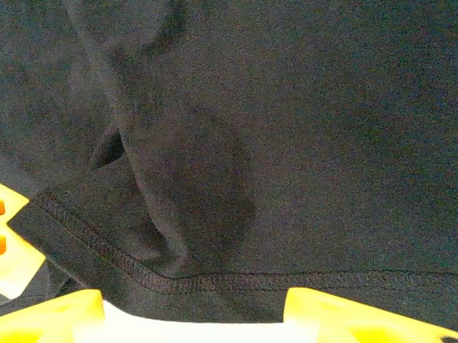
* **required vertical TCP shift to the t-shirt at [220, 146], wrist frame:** up by 1.6 centimetres
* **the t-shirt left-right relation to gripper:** right
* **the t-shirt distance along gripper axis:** 8.8 centimetres
